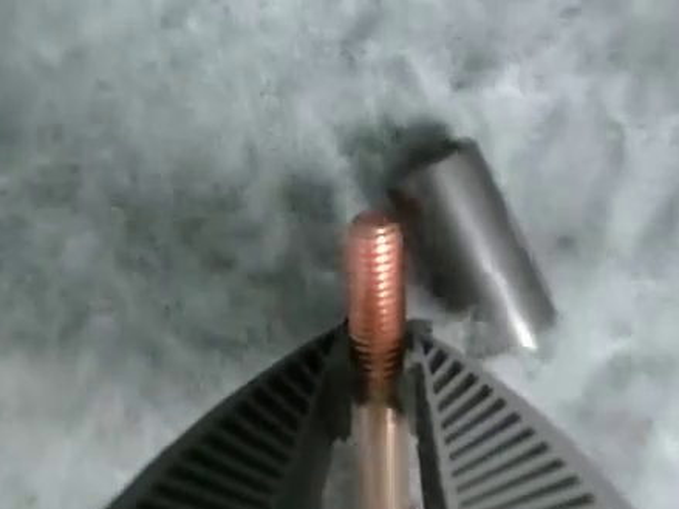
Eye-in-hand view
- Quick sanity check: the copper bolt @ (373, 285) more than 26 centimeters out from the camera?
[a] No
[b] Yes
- a
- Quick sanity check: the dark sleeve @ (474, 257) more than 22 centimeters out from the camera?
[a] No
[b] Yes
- a
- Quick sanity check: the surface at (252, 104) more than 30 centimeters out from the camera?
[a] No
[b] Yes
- a
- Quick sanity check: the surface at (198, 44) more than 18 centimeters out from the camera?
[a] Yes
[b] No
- b
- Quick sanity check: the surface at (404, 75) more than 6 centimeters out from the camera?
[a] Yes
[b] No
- a
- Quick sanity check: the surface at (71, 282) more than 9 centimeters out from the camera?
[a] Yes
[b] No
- a
